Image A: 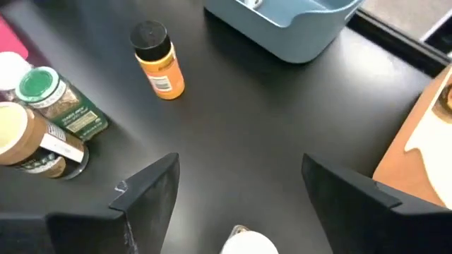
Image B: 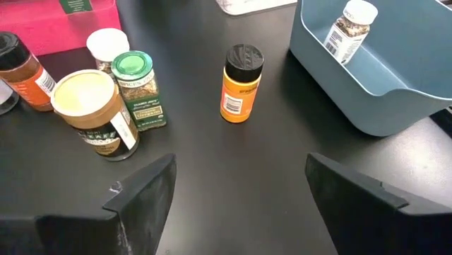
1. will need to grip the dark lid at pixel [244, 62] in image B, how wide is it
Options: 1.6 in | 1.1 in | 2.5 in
1.6 in
